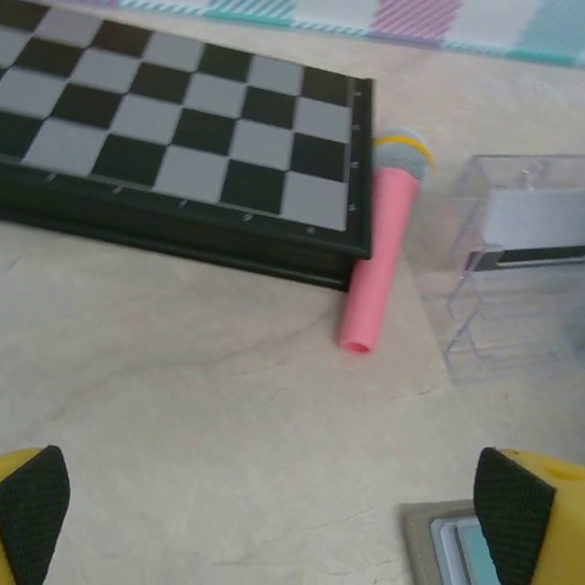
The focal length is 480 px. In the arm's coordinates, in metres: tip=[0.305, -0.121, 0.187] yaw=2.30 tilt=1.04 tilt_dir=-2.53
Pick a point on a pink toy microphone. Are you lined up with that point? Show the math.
Pink toy microphone: at (372, 262)
Where the gripper would land, going straight down: (204, 553)
Offset right in the image ≈ 0.094 m
Offset up in the image ≈ 0.163 m
Image right, in the arm's axes = (cos(yaw), sin(yaw)) = (cos(2.30), sin(2.30)) = (-0.666, 0.746)
Image up, in the arm's axes = (-sin(yaw), cos(yaw)) = (-0.746, -0.666)
Move = offset right * image right + offset up * image up = 0.094 * (-0.666, 0.746) + 0.163 * (-0.746, -0.666) = (-0.184, -0.038) m
Target = tip + move = (0.305, -0.121) + (-0.184, -0.038) = (0.121, -0.159) m
Distance to move = sqrt((-0.184)^2 + (-0.038)^2) = 0.188 m
Lined up (within 0.02 m)? 0.188 >= 0.02, so no
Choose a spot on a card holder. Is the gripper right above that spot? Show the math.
Card holder: at (427, 536)
Where the gripper would land, going straight down: (204, 553)
Offset right in the image ≈ 0.115 m
Offset up in the image ≈ 0.007 m
Image right, in the arm's axes = (cos(yaw), sin(yaw)) = (cos(2.30), sin(2.30)) = (-0.666, 0.746)
Image up, in the arm's axes = (-sin(yaw), cos(yaw)) = (-0.746, -0.666)
Move = offset right * image right + offset up * image up = 0.115 * (-0.666, 0.746) + 0.007 * (-0.746, -0.666) = (-0.082, 0.081) m
Target = tip + move = (0.305, -0.121) + (-0.082, 0.081) = (0.223, -0.040) m
Distance to move = sqrt((-0.082)^2 + 0.081^2) = 0.115 m
Lined up (within 0.02 m)? 0.115 >= 0.02, so no
